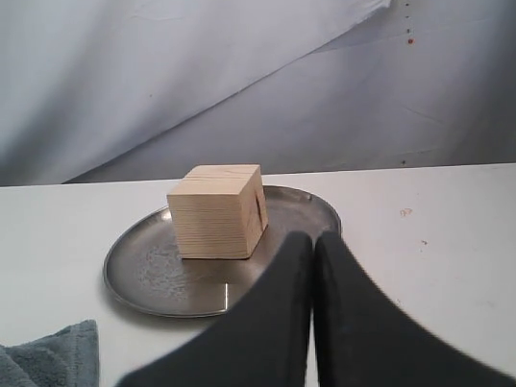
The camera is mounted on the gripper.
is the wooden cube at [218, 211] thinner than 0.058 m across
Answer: No.
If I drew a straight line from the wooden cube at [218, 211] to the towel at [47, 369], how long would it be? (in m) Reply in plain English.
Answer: As the crow flies, the wooden cube at [218, 211] to the towel at [47, 369] is 0.205 m.
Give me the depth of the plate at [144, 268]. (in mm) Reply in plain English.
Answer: The plate at [144, 268] appears at a camera distance of 512 mm.
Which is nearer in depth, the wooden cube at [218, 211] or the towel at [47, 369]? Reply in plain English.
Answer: Comparing the wooden cube at [218, 211] with the towel at [47, 369], the nearer to the camera is the towel.
